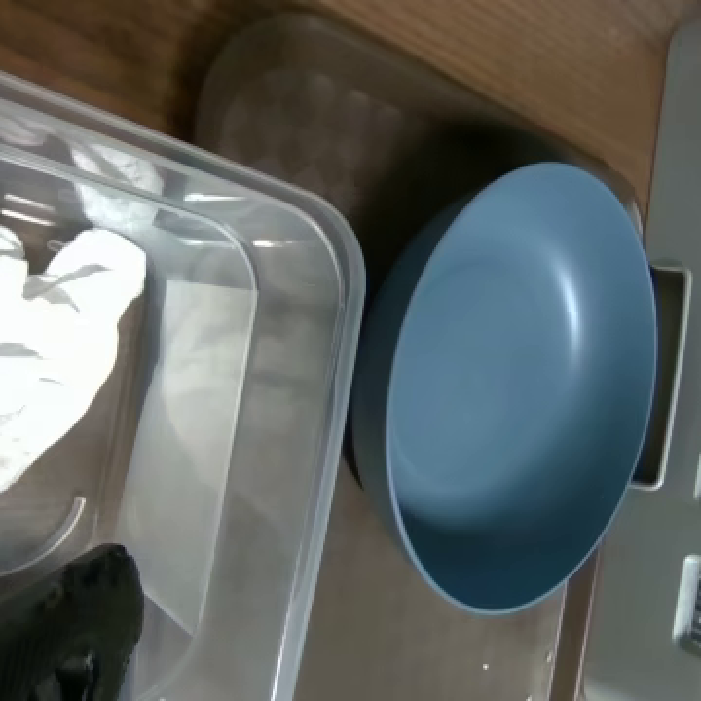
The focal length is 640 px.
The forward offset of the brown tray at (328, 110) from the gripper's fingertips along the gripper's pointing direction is 18.9 centimetres.
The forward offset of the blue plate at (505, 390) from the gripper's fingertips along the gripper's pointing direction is 22.4 centimetres.
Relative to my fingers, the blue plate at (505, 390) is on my right.
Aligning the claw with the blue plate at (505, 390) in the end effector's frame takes 4.5 centimetres right and 9.5 centimetres down.
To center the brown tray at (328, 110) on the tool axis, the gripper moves 3.5 centimetres left and 4.9 centimetres up.
